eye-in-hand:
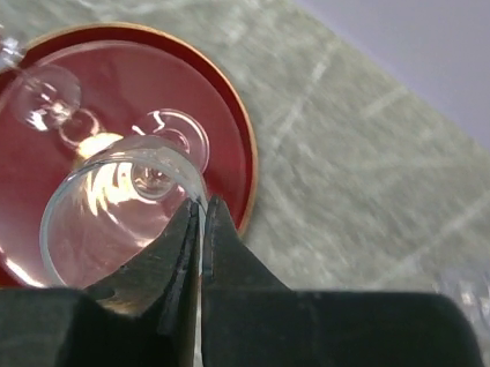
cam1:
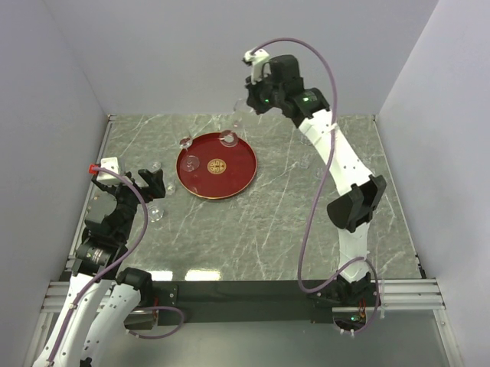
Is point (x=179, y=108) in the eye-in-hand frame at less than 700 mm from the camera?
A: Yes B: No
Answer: A
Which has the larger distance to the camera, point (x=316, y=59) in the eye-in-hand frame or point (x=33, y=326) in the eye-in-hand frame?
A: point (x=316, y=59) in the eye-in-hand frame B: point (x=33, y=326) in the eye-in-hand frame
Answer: A
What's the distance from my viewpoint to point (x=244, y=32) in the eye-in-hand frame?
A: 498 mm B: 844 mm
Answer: A
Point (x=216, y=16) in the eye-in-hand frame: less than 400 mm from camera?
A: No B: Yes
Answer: A
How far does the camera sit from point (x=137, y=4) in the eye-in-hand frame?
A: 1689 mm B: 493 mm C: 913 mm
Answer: B
